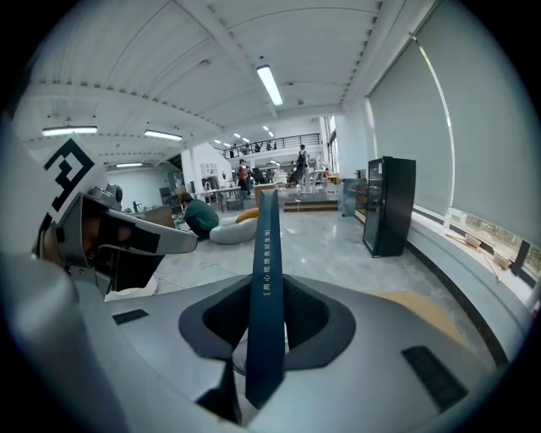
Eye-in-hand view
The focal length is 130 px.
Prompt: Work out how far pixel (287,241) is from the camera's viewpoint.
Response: 1.84 m

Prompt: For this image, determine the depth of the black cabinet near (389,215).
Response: 1.01 m

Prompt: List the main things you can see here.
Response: Gripper, dark blue strip, black-and-white marker, tall black cabinet, people, beanbag-like seats, window blinds, ceiling lights

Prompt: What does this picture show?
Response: A wide fisheye view from a gripper holding a long dark blue strip with pale writing, in a bright open room with people in the background and a tall black cabinet on the right.

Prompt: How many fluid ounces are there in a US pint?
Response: There are 16 US fluid ounces in a US pint.

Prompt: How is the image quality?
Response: The room is evenly lit, but the picture is a bit soft, with strong fisheye distortion and dark corners.

